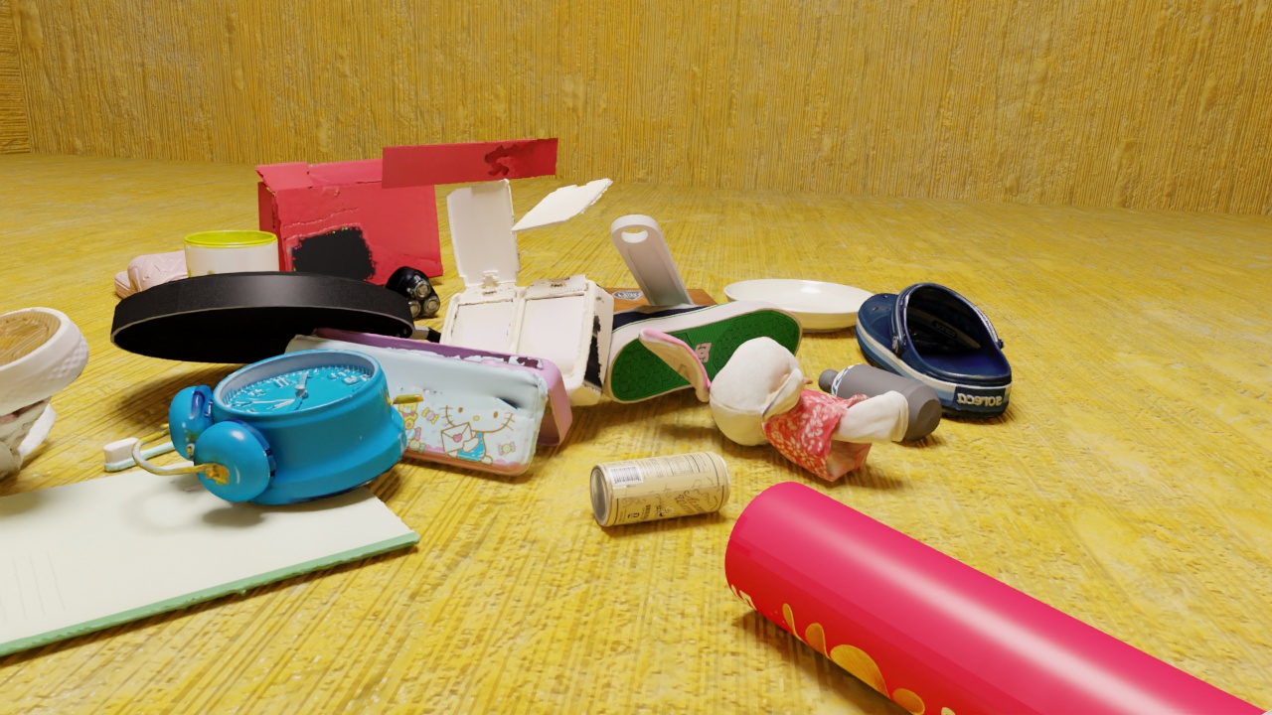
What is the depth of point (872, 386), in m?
0.71
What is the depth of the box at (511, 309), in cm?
71.1
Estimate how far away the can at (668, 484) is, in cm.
55.9
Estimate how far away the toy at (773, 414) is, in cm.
67.0
